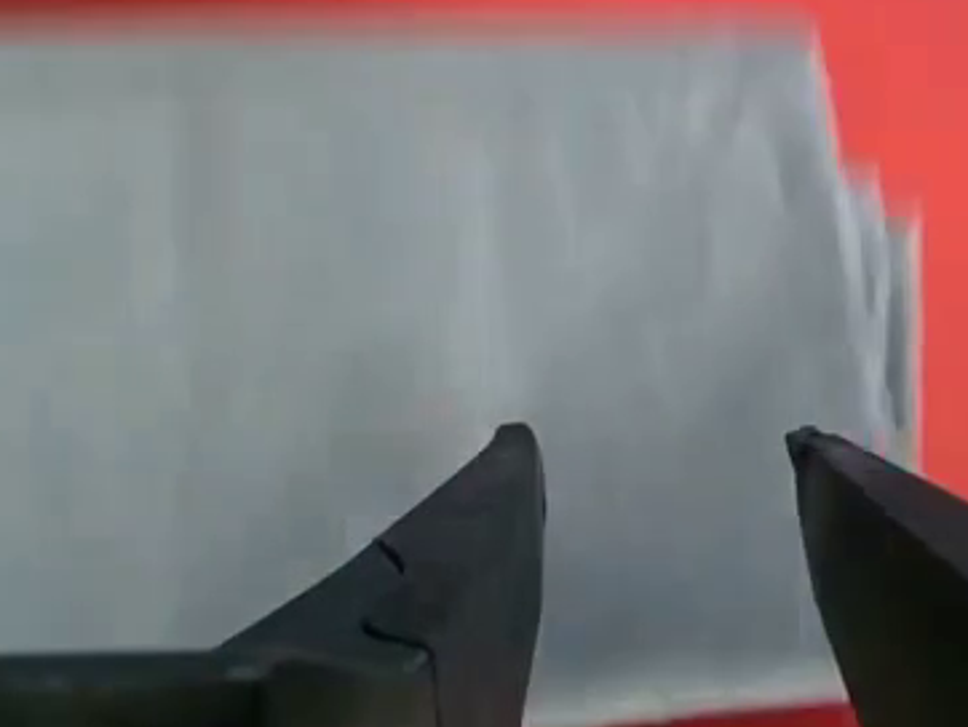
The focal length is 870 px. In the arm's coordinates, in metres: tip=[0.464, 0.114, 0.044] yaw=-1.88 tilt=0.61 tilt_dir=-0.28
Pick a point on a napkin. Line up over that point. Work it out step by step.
Napkin: at (266, 340)
Spot straight below the gripper: (666, 482)
Gap right in the image ~ -0.070 m
Gap up in the image ~ 0.025 m
Image right, in the arm's axes = (cos(yaw), sin(yaw)) = (cos(-1.88), sin(-1.88)) = (-0.304, -0.953)
Image up, in the arm's axes = (-sin(yaw), cos(yaw)) = (0.953, -0.304)
Move = gap right * image right + gap up * image up = -0.070 * (-0.304, -0.953) + 0.025 * (0.953, -0.304) = (0.045, 0.059) m
Goal = tip + move = (0.464, 0.114) + (0.045, 0.059) = (0.509, 0.173) m
Distance to move = sqrt(0.045**2 + 0.059**2) = 0.074 m
Lined up before the move (within 0.02 m)? 0.074 >= 0.02, so no
